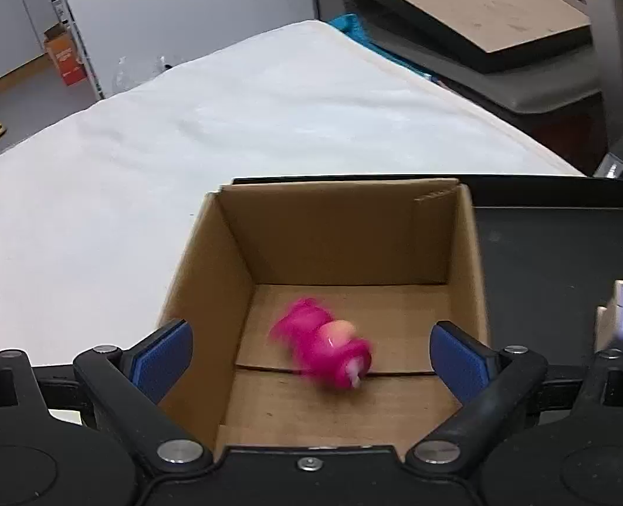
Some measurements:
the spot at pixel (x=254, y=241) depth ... 27.4 centimeters
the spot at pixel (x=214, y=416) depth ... 23.3 centimeters
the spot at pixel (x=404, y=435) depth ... 22.7 centimeters
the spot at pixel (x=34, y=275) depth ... 35.9 centimeters
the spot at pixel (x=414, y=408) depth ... 23.6 centimeters
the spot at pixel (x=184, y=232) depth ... 36.8 centimeters
